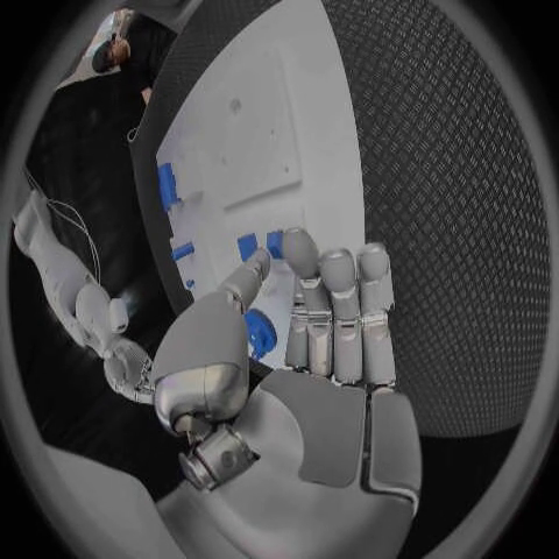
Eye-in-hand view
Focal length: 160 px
Q: does the point at (306, 221) sit closer to the lens than the point at (362, 132) does
Format: JSON
A: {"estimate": false}
Q: does the point at (411, 157) sit closer to the lens than the point at (317, 133) does
Format: JSON
A: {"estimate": true}
Q: does the point at (158, 146) sit closer to the lens than the point at (387, 148) does
Format: JSON
A: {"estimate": false}
Q: How far are the point at (317, 133) and the point at (387, 148) from each other in centimeters? Format: JSON
A: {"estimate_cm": 5.4}
Q: How far is the point at (411, 157) located from the point at (306, 221) in centimeters? Format: JSON
A: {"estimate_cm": 9.4}
Q: Is the separation between the point at (361, 144) and the camera under 19 cm? Format: JSON
A: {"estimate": true}
Q: Find the distance between the point at (361, 144) and the point at (158, 146). Give it in centimeters. Format: JSON
A: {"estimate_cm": 39.4}
